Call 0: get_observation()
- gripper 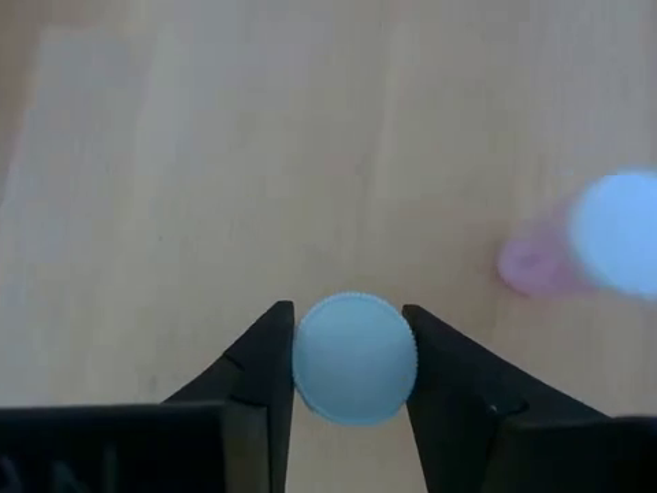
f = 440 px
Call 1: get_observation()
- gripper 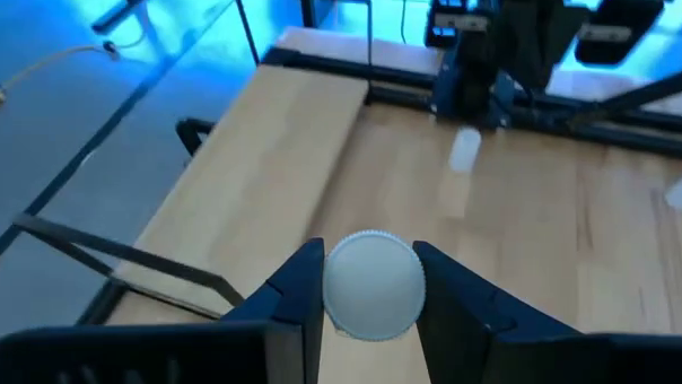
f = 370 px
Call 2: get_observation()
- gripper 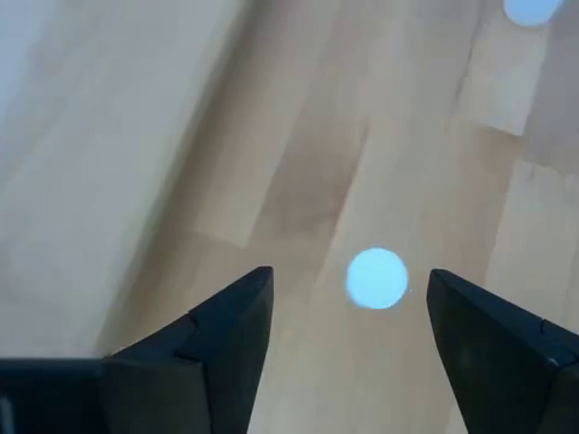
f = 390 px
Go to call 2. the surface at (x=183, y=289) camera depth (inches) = 9.4
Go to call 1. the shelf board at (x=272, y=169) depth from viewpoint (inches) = 19.6
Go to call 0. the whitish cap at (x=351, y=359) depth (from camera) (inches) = 3.5
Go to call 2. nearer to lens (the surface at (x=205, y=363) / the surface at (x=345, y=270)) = surface at (x=205, y=363)
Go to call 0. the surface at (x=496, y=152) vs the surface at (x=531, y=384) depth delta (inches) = 3.6
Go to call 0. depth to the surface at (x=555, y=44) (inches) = 6.5
